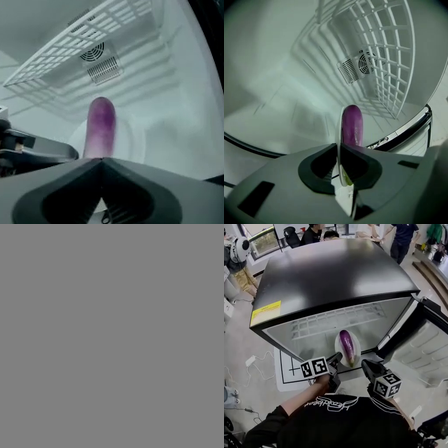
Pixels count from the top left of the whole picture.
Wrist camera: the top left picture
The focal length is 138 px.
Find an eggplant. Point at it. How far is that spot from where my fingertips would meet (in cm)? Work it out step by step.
Where the fingertips would meet: at (95, 158), depth ≈ 10.7 cm
Eggplant: at (101, 125), depth ≈ 18.7 cm
Ahead = object depth − fingertip depth = 18.7 − 10.7 = 8.0 cm
Right of the fingertips ≈ 0.3 cm
Down from the fingertips ≈ -0.9 cm
Total distance = √(ahead² + right² + down²) = √(8.0² + 0.3² + (-0.9)²) = 8.1 cm
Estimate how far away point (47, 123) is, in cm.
37.3
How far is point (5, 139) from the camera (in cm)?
16.2
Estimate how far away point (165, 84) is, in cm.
33.0
